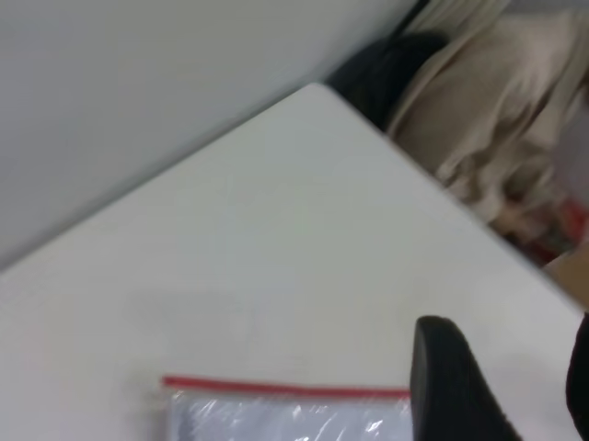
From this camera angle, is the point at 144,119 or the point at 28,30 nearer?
the point at 28,30

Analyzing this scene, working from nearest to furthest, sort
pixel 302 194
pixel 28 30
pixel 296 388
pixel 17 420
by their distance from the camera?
pixel 28 30
pixel 17 420
pixel 296 388
pixel 302 194

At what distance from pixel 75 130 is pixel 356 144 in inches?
19.76

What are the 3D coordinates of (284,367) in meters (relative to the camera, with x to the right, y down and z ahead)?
(-0.016, 0.141, 0.564)

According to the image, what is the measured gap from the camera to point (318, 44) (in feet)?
2.473

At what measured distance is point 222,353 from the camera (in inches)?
21.18

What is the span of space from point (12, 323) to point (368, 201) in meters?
0.483

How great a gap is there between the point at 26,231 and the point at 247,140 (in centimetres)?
31.8

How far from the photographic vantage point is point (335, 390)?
1.888ft

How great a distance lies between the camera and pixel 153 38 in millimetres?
427

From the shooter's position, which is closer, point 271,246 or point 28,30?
point 28,30

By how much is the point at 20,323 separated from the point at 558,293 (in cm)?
78.5

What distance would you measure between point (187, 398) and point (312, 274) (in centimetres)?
21.7

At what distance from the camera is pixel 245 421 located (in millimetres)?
511

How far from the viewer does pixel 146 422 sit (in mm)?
466

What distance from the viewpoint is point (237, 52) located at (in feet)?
1.858

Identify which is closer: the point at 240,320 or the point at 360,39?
the point at 240,320

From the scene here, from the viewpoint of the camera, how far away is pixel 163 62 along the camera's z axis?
1.524 ft

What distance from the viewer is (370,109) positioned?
1.114m

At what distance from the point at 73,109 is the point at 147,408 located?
24.8cm

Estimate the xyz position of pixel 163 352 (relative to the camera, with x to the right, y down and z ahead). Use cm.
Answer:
(-12.3, 11.3, 50.8)

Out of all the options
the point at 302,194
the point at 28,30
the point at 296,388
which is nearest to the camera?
the point at 28,30

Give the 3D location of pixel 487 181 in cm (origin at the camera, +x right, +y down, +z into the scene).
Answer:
(40.2, -9.9, 122.1)
